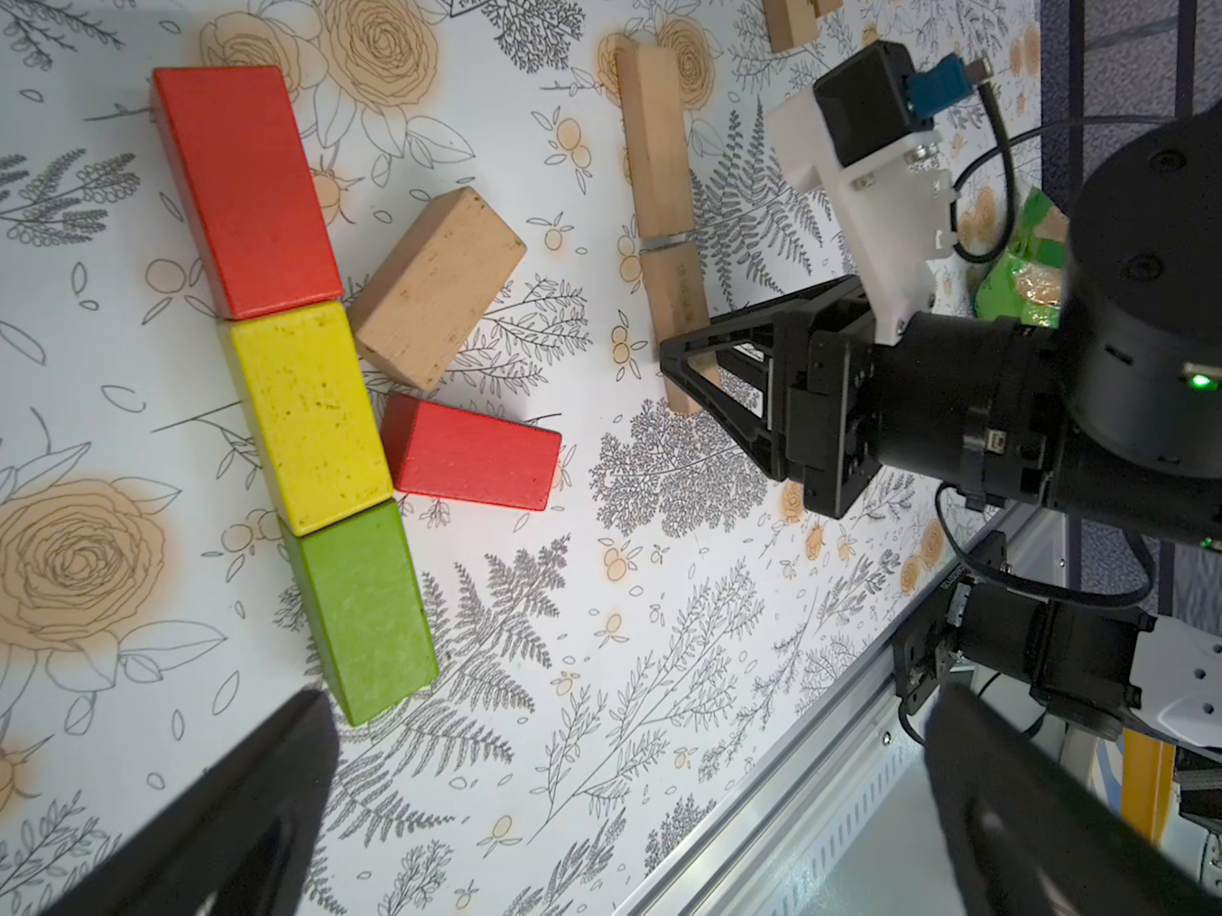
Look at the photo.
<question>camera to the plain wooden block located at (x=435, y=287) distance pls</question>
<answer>About 19.4 cm</answer>
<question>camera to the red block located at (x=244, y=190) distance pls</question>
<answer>About 16.0 cm</answer>
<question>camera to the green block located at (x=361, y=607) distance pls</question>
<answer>About 18.6 cm</answer>
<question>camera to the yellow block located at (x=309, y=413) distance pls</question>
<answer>About 17.3 cm</answer>
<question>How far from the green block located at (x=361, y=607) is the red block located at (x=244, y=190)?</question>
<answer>About 11.7 cm</answer>
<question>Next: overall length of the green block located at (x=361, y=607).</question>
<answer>About 6.0 cm</answer>
